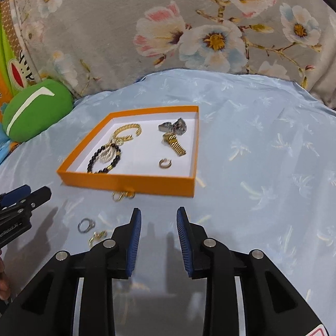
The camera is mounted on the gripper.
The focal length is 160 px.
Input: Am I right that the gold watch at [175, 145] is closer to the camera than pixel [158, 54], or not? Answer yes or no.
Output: yes
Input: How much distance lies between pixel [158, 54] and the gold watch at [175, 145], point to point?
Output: 388mm
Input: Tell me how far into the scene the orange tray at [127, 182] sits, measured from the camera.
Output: 186mm
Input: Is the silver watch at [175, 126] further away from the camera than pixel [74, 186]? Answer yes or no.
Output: yes
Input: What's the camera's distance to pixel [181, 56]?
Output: 432mm
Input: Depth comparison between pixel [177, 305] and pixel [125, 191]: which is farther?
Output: pixel [125, 191]
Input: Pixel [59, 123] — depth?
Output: 464mm
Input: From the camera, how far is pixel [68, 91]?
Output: 549mm
